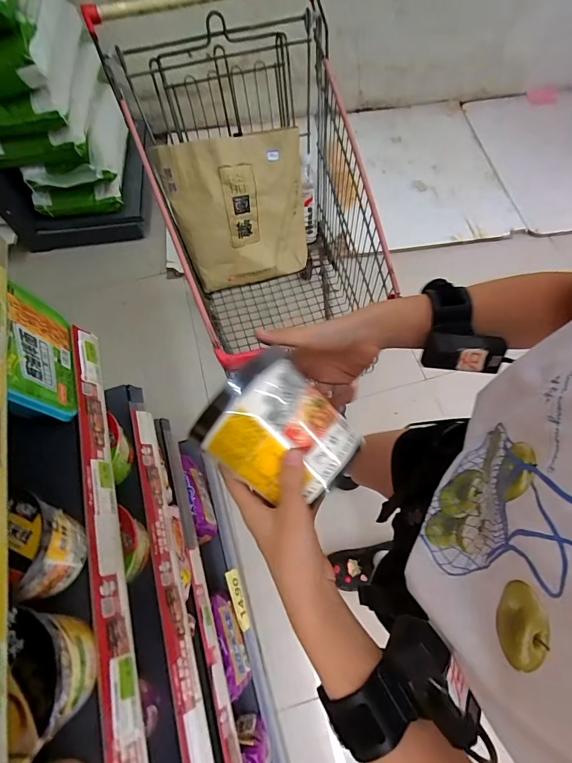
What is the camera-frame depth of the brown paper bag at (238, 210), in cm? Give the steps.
Edge pixels: (219, 136), (242, 286)
Physical span across the line of sight: about 38.9 cm
Apparent span = sqrt((242 - 219)^2 + (286 - 136)^2) = 152 px
Focal length: about 380 px
Depth = focal length * physical span / apparent span = 380 * 38.9 / 152 = 97.2 cm
